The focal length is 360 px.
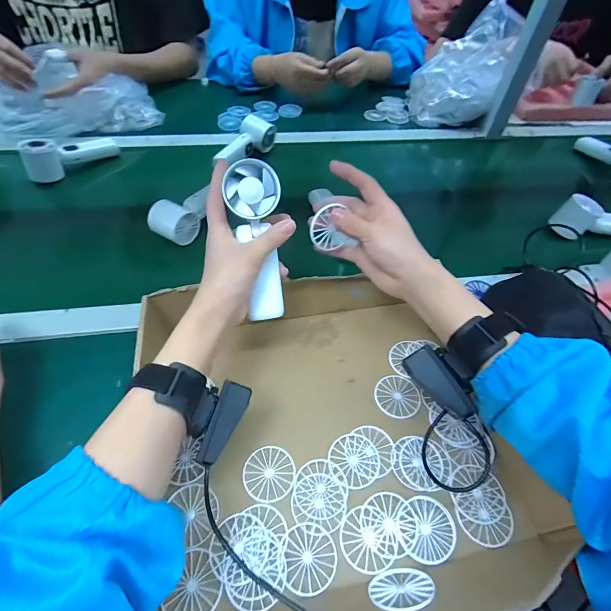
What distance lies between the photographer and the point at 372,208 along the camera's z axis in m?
0.373

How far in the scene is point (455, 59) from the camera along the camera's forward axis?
2.716 ft

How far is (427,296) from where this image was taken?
0.335 meters

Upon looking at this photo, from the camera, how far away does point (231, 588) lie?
29.6 centimetres

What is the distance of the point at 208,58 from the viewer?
0.914m

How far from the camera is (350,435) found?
37.4cm

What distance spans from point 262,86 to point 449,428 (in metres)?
0.873

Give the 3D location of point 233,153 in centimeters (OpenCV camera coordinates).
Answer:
(-13.4, -28.2, 66.6)

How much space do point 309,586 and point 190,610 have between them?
0.316 feet

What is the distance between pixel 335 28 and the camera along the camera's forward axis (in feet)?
3.007

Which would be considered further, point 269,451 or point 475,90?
point 475,90

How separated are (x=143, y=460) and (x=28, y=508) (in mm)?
63

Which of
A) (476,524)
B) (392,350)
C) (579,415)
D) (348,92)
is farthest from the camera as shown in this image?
(348,92)

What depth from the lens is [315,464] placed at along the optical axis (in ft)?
1.169

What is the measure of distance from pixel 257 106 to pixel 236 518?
85.0 centimetres

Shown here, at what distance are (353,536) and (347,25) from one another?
43.29 inches

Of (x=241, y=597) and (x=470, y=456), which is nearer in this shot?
(x=241, y=597)

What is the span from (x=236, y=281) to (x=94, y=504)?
7.62 inches

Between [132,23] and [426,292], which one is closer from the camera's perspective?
[426,292]

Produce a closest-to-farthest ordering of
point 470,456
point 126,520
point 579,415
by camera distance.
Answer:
point 126,520 < point 579,415 < point 470,456

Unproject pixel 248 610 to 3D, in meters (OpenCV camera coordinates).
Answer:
(-0.045, 0.241, 0.285)

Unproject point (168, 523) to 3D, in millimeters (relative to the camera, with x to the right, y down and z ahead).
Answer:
(-88, 141, 233)

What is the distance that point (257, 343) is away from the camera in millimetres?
433
